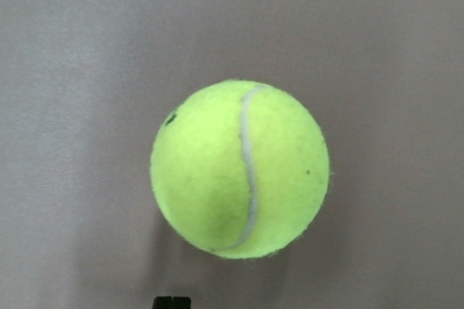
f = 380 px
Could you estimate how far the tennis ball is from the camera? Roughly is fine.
About 5in.
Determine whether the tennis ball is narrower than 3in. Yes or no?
Yes.
